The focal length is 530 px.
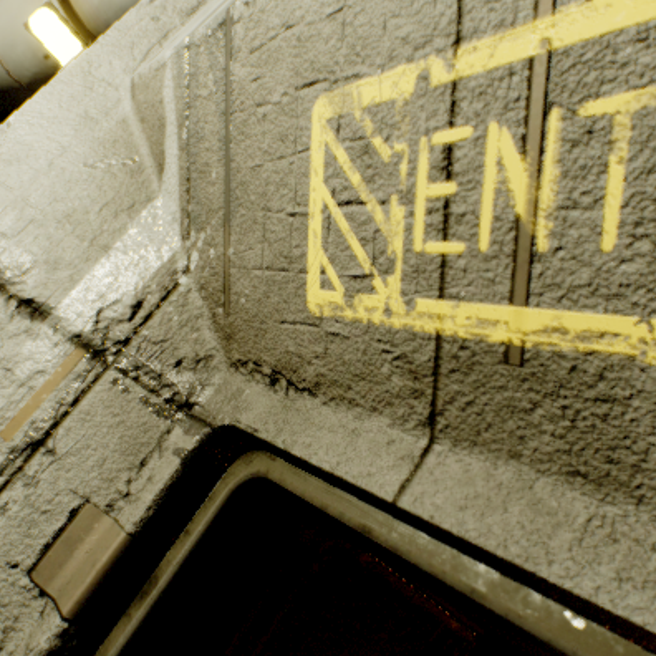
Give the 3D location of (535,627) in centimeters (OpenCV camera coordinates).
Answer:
(26, 38, 65)

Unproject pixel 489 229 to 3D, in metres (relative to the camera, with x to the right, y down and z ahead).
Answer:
(0.21, -0.13, 0.71)

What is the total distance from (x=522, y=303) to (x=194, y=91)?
1.05 m

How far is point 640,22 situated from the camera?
560mm

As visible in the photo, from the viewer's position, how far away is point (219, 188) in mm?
1274

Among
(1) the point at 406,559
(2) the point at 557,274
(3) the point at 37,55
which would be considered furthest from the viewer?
(3) the point at 37,55

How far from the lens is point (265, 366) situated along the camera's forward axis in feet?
3.77

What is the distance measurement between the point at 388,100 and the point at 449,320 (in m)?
0.36

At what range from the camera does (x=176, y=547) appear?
44.8 inches

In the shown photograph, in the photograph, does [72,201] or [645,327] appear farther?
[72,201]

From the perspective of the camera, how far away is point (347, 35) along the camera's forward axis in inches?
35.8

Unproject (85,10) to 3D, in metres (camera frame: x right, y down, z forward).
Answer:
(-1.10, -1.44, 2.53)

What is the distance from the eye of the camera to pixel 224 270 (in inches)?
50.1

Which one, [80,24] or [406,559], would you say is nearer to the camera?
[406,559]

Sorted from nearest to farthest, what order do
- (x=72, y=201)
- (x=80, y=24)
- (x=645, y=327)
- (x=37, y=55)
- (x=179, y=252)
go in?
(x=645, y=327) → (x=179, y=252) → (x=72, y=201) → (x=80, y=24) → (x=37, y=55)

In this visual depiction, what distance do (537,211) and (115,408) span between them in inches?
40.5

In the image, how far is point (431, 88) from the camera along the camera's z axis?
774 millimetres

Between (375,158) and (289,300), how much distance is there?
1.10 feet

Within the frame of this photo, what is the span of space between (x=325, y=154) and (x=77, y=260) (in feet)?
2.77

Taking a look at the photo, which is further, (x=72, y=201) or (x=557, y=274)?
(x=72, y=201)

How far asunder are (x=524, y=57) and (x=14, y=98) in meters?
3.27

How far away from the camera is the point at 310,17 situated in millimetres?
983

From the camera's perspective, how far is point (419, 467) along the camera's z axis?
2.54 ft
